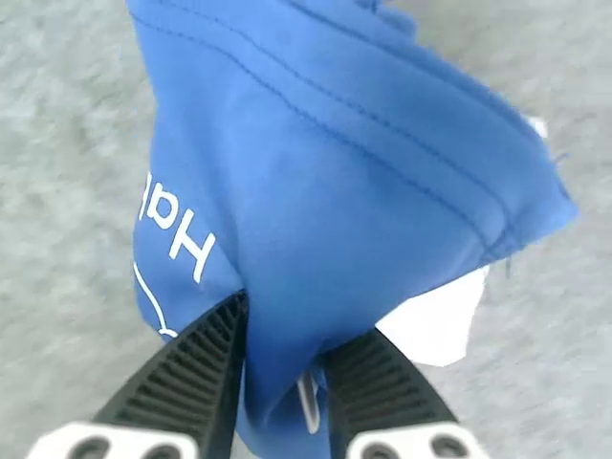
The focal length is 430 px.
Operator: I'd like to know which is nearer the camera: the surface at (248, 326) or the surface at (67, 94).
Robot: the surface at (248, 326)
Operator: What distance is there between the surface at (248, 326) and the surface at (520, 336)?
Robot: 257 mm
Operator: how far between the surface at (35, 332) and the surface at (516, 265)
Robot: 307 mm
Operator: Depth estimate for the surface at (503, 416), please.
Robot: 315 mm
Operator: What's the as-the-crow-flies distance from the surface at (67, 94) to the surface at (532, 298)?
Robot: 325 mm
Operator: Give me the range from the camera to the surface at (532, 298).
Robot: 312 mm
